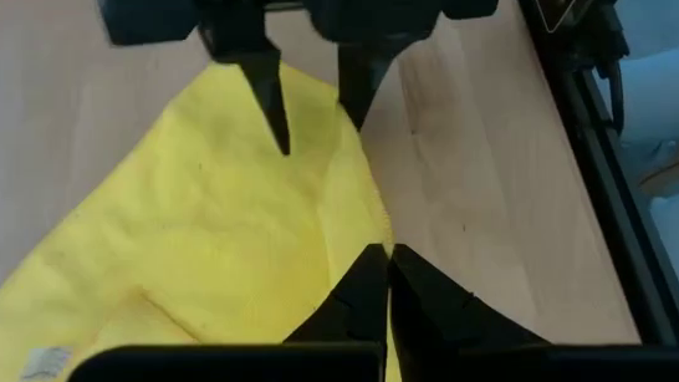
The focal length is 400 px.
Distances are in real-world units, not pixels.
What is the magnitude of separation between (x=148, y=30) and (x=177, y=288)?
5.77 inches

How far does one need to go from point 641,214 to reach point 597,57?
0.313 ft

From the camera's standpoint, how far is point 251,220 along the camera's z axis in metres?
0.249

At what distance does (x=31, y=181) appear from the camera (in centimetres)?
27.7

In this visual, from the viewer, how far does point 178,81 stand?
0.982ft

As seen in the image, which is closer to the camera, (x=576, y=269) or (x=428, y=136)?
(x=576, y=269)

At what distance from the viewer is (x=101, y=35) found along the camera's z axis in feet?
1.070

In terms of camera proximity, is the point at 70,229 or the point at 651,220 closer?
the point at 651,220

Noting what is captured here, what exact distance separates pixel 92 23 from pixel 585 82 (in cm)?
37.7

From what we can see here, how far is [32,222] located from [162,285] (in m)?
0.106

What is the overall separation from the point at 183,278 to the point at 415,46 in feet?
0.725

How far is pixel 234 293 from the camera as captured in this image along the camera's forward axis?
9.14 inches

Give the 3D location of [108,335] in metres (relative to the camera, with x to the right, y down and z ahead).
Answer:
(-0.132, 0.083, 0.229)

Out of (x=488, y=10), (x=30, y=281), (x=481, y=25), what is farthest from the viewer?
(x=481, y=25)

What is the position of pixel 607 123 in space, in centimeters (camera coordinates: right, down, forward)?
(16.7, -4.2, 24.7)

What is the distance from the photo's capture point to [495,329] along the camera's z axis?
0.061 meters

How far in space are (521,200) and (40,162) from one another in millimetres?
322

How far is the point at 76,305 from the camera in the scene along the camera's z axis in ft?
0.782

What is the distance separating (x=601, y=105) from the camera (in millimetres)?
253

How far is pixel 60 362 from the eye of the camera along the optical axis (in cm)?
22.6

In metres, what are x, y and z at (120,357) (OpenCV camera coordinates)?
(-0.019, 0.014, 0.035)

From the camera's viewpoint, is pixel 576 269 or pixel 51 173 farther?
pixel 51 173

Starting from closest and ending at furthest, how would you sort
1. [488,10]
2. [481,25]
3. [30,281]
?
[488,10]
[30,281]
[481,25]
